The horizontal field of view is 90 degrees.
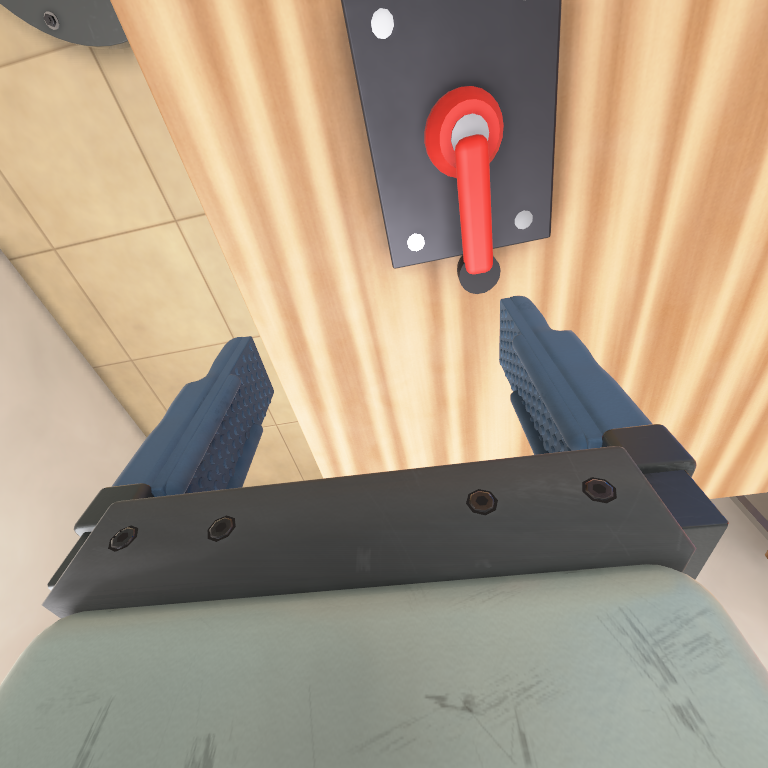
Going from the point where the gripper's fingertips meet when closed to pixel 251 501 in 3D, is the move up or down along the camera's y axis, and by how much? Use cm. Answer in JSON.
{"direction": "down", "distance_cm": 3.5}

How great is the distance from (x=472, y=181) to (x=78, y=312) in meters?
1.344

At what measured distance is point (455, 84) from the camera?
212 mm

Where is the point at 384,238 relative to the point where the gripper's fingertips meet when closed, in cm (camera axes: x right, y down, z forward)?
(0.3, -9.3, 12.9)

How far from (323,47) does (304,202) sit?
8.5 centimetres

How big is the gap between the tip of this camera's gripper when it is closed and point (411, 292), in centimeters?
16.6

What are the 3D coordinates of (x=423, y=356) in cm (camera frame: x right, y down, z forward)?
(3.5, -2.5, 34.1)

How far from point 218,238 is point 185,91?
0.283 feet

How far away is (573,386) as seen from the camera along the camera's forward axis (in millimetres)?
93

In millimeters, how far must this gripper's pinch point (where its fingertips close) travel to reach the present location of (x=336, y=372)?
203

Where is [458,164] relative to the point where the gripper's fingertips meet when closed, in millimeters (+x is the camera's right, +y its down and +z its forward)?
(42, -104, 53)

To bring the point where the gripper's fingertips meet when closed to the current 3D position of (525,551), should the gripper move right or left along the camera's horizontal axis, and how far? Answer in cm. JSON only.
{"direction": "right", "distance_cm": 2.2}

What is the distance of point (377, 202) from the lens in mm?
268

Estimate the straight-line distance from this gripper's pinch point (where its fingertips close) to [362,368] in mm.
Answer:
197

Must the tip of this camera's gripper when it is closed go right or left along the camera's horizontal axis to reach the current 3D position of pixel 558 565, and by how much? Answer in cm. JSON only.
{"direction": "right", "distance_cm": 2.6}

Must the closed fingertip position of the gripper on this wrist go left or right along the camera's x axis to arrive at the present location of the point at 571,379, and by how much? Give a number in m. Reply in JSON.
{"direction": "right", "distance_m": 0.049}

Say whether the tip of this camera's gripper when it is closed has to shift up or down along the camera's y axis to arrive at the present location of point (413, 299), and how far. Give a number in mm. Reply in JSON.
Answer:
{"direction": "up", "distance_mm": 54}

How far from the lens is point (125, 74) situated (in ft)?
2.687

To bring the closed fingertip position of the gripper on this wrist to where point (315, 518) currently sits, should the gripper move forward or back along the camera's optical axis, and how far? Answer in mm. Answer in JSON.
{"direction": "back", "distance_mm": 90}

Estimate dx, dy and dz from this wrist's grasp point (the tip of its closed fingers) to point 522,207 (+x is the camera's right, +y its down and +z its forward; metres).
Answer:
(0.093, -0.101, 0.096)
